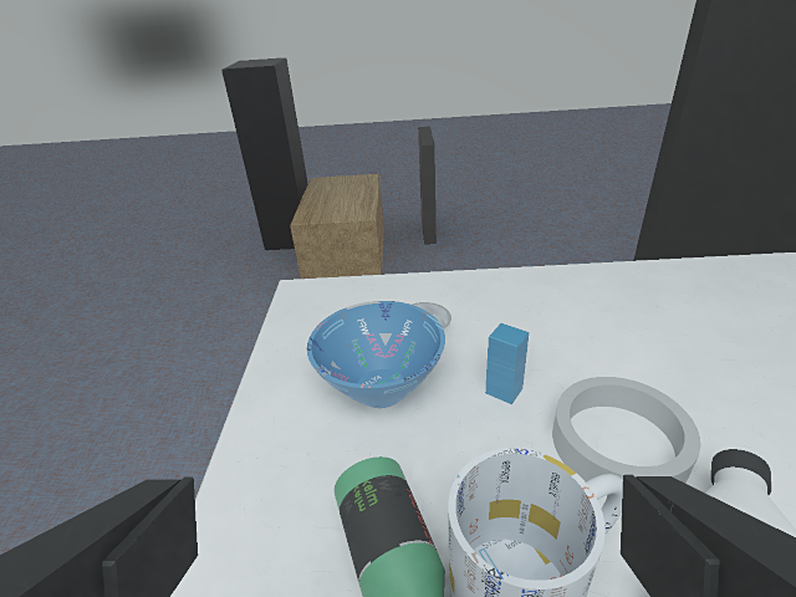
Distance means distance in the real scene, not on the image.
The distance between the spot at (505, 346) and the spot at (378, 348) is 12.0 cm.
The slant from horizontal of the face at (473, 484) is 90 deg.
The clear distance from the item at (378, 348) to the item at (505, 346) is 3.3 cm.
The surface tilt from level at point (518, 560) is 0 deg.
